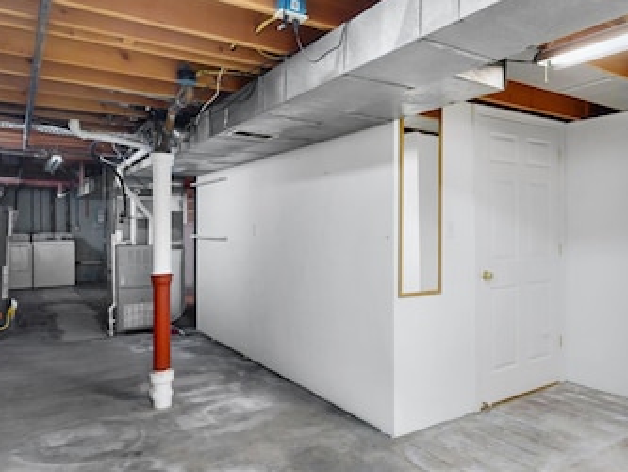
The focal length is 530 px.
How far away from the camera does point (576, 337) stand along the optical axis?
170 inches

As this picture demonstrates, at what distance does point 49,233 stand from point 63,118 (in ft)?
28.8

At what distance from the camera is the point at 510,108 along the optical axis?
399cm

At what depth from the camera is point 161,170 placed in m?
4.80

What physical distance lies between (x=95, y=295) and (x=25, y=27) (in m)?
9.24

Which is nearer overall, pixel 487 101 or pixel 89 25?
pixel 89 25

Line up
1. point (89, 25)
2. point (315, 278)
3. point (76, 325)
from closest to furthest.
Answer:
1. point (89, 25)
2. point (315, 278)
3. point (76, 325)

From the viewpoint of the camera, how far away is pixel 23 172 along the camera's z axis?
11.7 m

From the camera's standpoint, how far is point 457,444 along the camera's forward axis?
3.35 m

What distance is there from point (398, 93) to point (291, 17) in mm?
702

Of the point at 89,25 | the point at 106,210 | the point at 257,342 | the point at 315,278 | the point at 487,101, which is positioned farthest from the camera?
the point at 106,210

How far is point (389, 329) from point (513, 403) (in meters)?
1.31

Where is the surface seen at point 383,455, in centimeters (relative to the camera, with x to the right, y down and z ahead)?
(45, 135, 330)

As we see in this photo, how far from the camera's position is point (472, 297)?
12.7 feet

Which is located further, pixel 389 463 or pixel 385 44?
pixel 389 463

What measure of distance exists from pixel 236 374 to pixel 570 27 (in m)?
4.51

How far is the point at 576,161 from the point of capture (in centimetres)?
429

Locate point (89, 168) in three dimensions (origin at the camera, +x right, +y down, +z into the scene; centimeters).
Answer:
(-420, -134, 1154)

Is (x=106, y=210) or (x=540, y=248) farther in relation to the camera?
(x=106, y=210)

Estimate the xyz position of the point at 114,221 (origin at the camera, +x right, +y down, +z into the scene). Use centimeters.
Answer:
(-290, -24, 891)

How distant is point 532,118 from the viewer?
4.12m

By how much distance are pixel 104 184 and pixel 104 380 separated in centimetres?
634

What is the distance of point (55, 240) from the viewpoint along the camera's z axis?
514 inches
